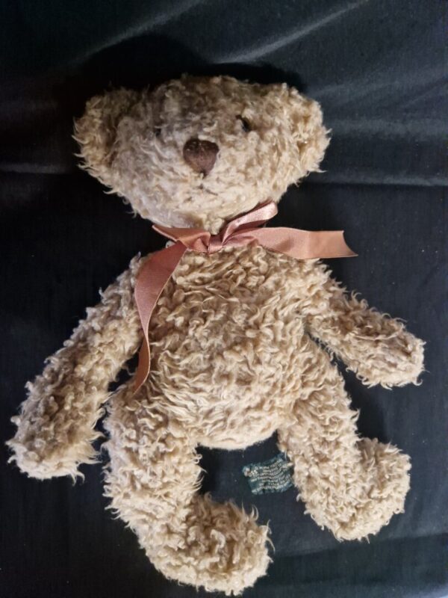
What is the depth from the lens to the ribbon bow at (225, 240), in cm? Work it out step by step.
Opposite edges: (133, 385), (353, 251)
True span across the view ~ 22.4 cm
Span in pixels = sqrt((353 - 133)**2 + (385 - 251)**2) = 258 px
Focal length ~ 400 px
Depth = focal length * true span / span in pixels = 400 * 22.4 / 258 = 34.7 cm
